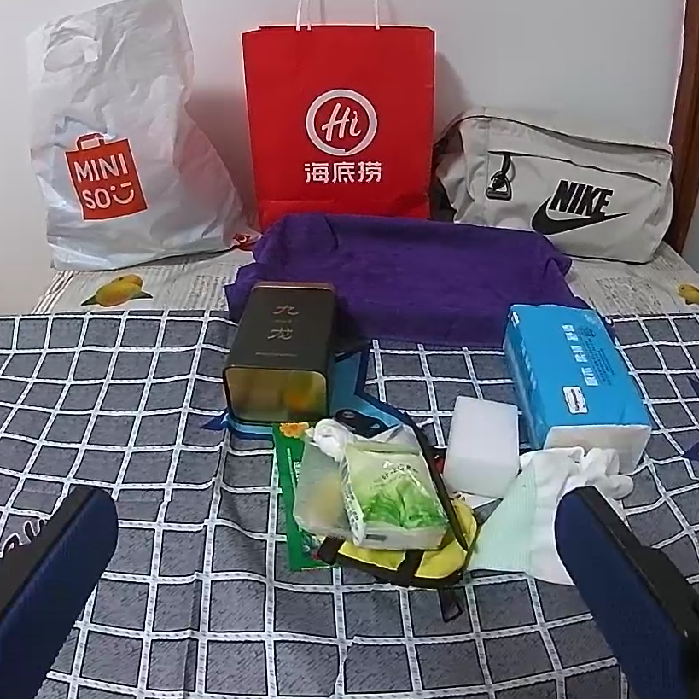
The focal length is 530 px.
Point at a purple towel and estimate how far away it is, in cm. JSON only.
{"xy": [416, 269], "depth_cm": 61.3}
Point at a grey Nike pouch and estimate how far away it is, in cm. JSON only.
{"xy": [561, 192], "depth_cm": 61.6}
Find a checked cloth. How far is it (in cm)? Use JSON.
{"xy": [108, 397], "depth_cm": 43.8}
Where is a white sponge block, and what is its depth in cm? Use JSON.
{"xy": [481, 437], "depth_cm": 35.8}
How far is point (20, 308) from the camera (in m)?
0.830
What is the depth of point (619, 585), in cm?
7.6
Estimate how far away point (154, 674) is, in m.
0.250
